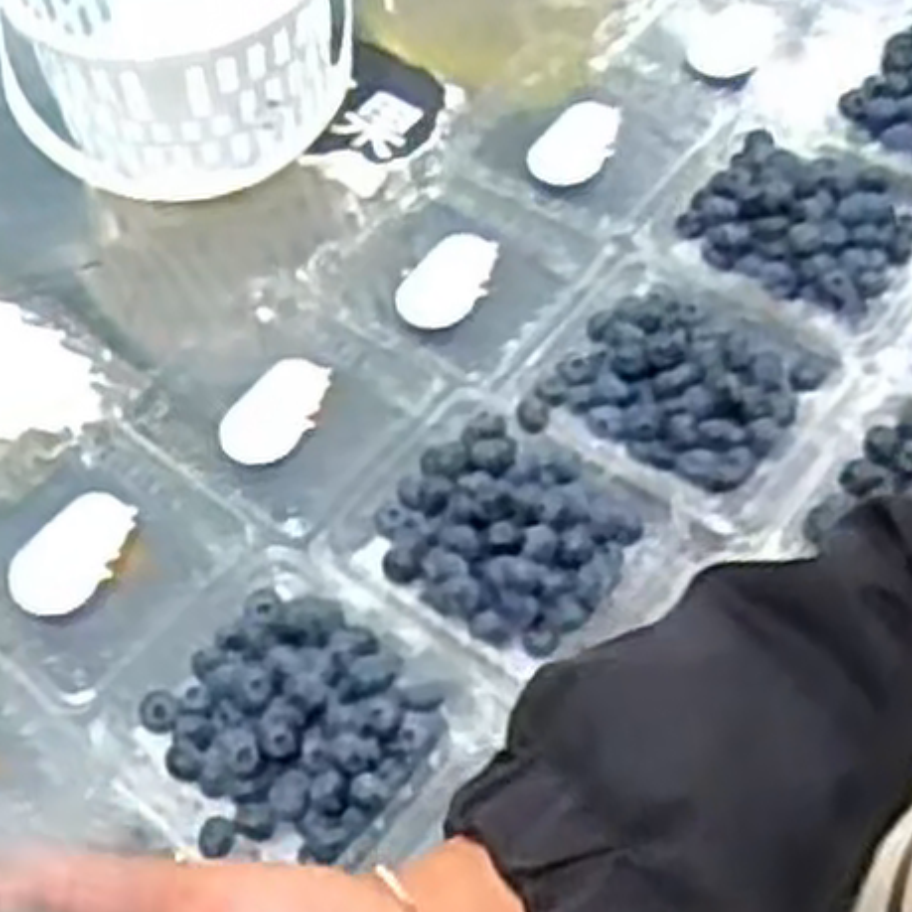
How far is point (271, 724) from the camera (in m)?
0.598
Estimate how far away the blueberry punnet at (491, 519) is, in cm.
66.5
